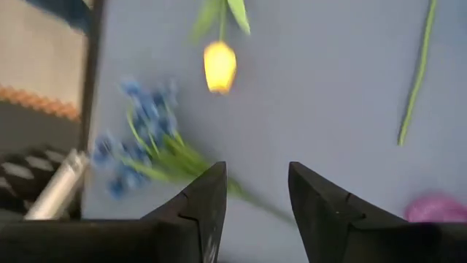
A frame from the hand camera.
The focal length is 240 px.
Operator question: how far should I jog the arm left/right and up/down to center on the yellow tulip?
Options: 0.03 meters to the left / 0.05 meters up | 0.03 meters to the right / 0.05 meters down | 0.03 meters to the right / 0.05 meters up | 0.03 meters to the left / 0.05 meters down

0.03 meters to the left / 0.05 meters up

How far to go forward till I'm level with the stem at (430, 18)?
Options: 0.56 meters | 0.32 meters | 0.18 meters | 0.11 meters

0.18 meters

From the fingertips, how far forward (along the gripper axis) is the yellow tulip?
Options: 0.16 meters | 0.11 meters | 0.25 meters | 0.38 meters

0.16 meters

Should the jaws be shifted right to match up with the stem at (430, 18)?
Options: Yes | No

Yes

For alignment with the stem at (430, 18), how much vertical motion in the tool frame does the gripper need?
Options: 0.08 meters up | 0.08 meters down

0.08 meters up

